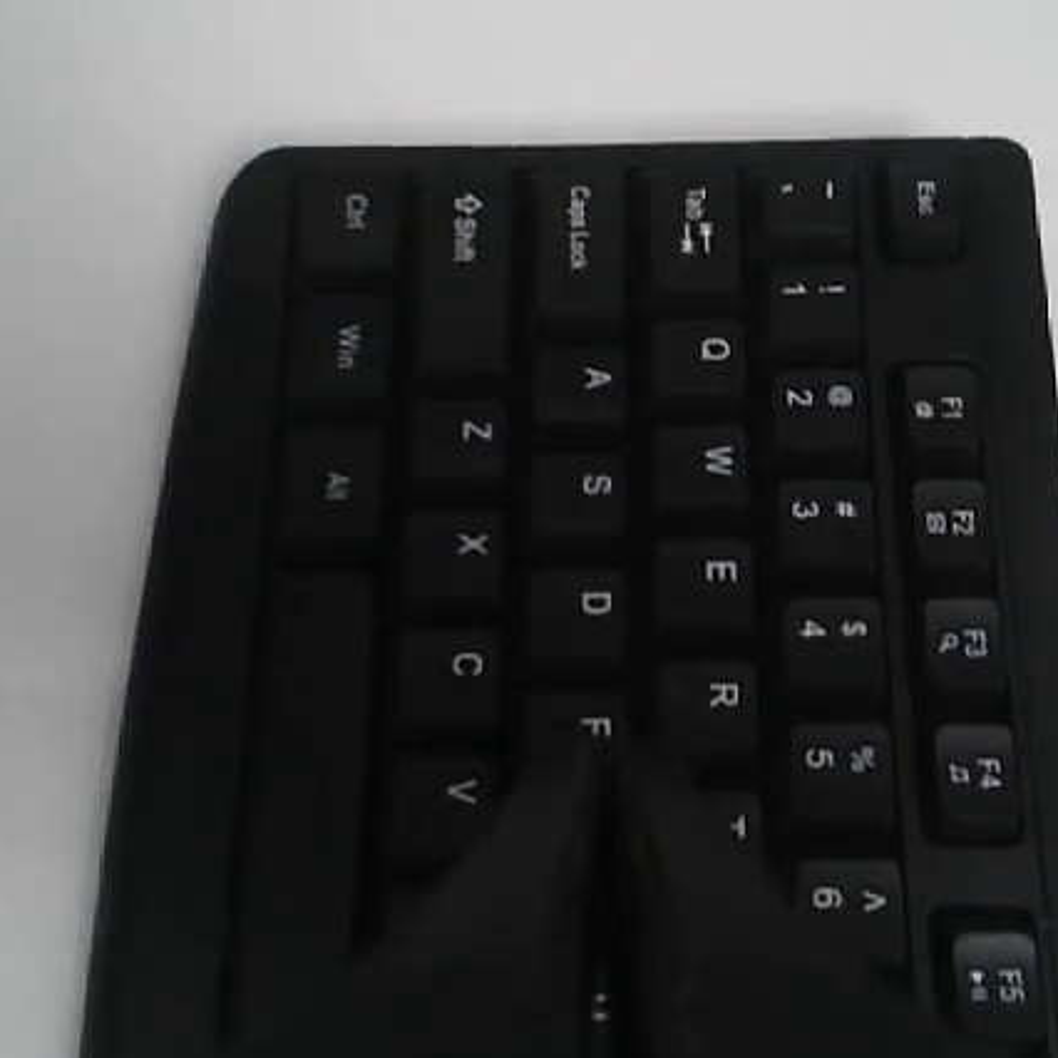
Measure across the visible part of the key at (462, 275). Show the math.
True size ≈ 1.5 cm
Edge pixels: (415, 275), (507, 275)
Apparent size = 507 - 415 = 92 px
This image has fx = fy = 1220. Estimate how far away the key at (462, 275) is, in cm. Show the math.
Depth = focal length * true size / apparent size = 1220 * 1.5 / 92 = 19.9 cm
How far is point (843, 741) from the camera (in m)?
0.175
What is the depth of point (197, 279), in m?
0.219
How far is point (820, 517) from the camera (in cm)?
18.5
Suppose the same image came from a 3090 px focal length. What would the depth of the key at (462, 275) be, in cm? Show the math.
Depth = focal length * true size / apparent size = 3090 * 1.5 / 92 = 50.4 cm
